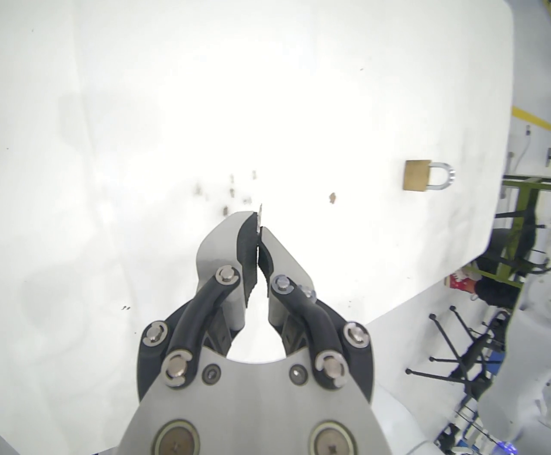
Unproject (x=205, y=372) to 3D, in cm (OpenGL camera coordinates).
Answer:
(-1.7, -4.3, -6.1)

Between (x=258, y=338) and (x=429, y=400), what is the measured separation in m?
4.14

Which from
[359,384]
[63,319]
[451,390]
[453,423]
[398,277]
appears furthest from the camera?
[453,423]

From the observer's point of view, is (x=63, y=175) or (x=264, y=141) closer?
(x=63, y=175)

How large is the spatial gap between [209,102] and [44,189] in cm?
14.4

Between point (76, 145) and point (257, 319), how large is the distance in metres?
0.25

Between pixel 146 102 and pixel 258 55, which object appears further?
pixel 258 55

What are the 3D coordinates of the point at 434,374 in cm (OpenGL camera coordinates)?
(218.1, -180.9, -238.8)

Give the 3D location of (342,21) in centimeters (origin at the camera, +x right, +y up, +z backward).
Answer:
(8.8, 22.2, -20.4)

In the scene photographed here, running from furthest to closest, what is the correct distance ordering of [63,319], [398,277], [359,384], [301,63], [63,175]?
1. [398,277]
2. [301,63]
3. [63,319]
4. [63,175]
5. [359,384]

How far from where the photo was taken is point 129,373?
207 mm

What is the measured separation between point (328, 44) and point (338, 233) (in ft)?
0.70

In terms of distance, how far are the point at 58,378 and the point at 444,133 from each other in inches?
23.97

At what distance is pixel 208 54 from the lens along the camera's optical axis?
0.533 feet

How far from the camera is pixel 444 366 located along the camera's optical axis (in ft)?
8.01

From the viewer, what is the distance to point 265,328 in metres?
0.27

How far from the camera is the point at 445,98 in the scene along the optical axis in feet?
1.00

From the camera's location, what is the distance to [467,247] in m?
0.47

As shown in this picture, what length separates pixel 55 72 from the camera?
12.6 cm

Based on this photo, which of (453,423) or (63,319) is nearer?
(63,319)

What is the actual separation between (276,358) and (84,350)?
0.23 metres

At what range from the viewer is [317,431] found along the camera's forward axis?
4.7cm

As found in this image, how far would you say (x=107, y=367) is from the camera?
0.642 feet
